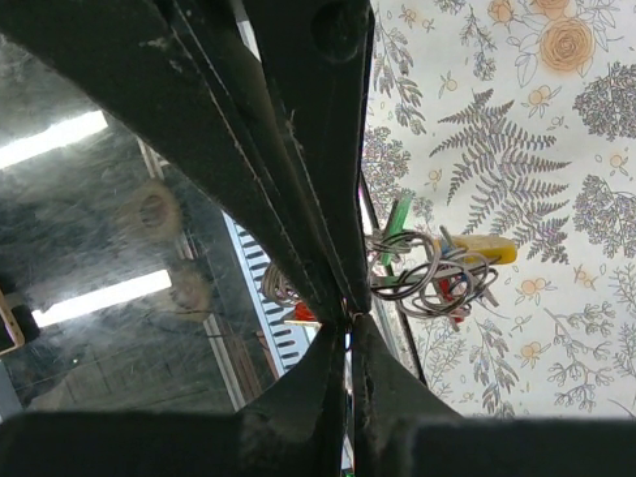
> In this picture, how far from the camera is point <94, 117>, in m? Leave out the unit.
0.489
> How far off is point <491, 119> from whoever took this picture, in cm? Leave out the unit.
40.6
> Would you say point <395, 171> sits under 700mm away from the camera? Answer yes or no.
yes
